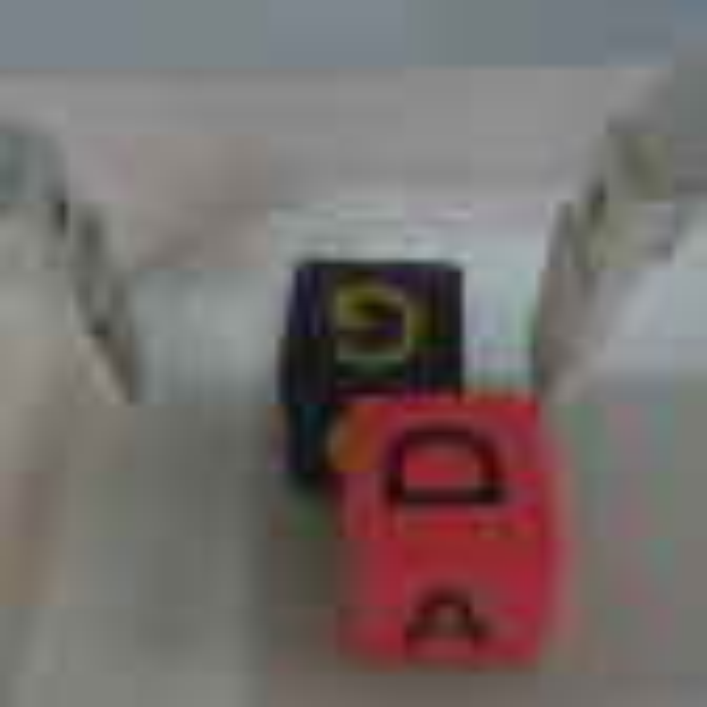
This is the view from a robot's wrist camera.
Of the spot at [138, 685] and the spot at [542, 223], the one sitting further away is the spot at [542, 223].
